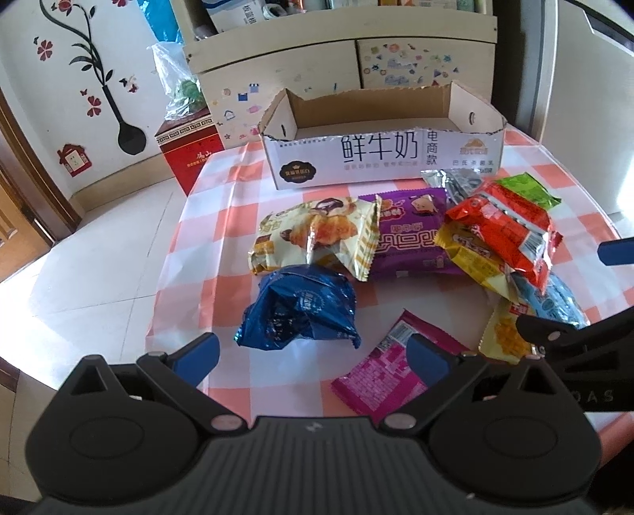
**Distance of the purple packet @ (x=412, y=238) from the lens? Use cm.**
Approximately 24 cm.

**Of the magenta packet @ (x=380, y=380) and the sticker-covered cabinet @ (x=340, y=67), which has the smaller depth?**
The magenta packet is in front.

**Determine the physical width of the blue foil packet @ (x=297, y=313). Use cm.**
Close to 5 cm.

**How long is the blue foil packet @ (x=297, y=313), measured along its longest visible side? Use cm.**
Probably 8 cm.

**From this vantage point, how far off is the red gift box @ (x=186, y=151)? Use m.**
Depth: 0.67 m.

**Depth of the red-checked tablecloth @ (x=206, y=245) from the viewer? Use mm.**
Close to 322 mm.

